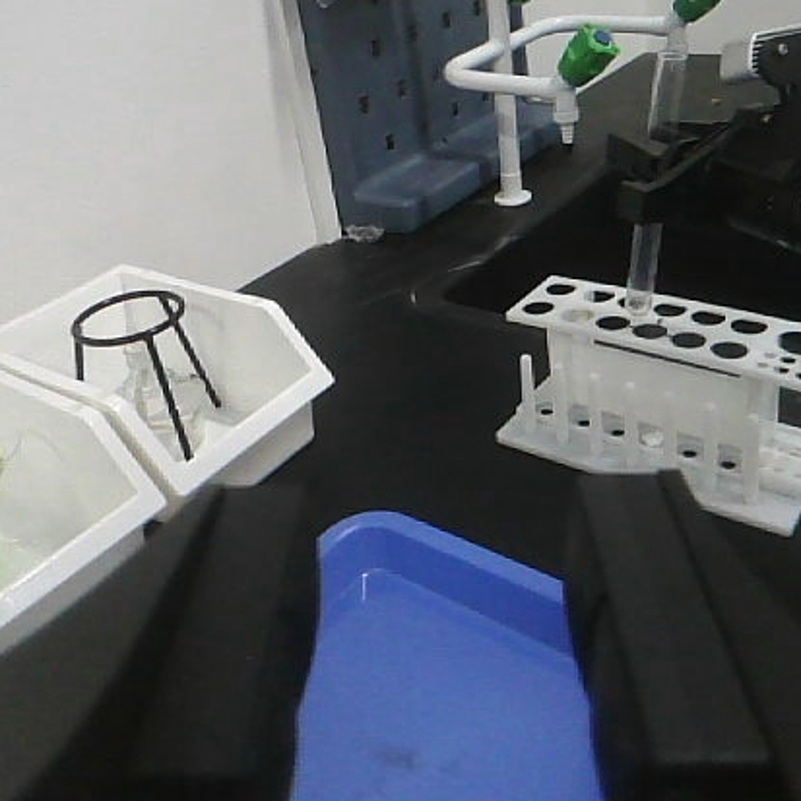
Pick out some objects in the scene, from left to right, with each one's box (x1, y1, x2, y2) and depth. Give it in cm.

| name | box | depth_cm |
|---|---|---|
| black ring stand | [70, 289, 221, 460] | 72.8 |
| blue plastic tray | [293, 512, 601, 801] | 54.3 |

